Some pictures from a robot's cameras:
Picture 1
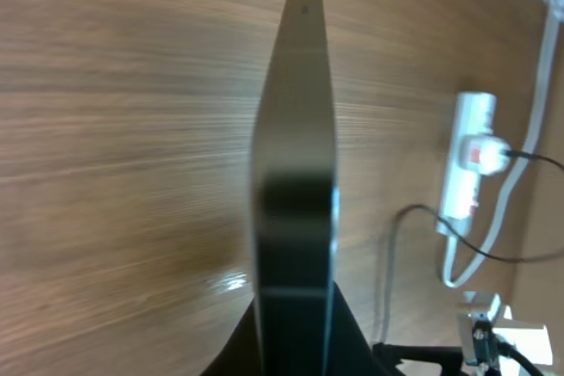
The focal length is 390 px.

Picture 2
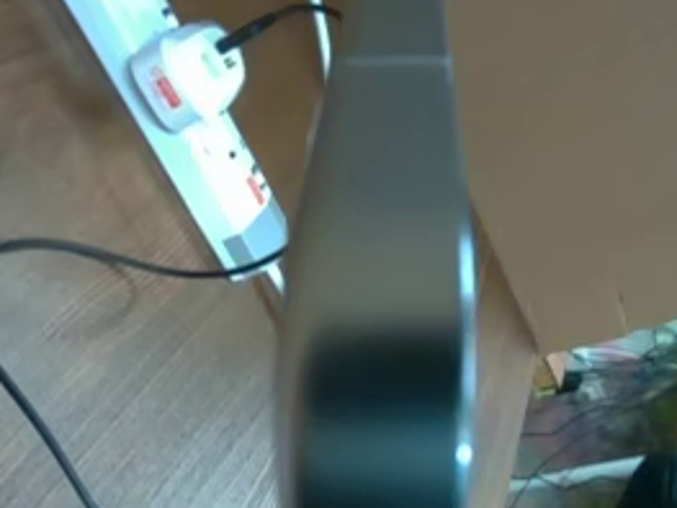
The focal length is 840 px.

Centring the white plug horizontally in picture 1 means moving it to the left.
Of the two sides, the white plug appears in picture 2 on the left.
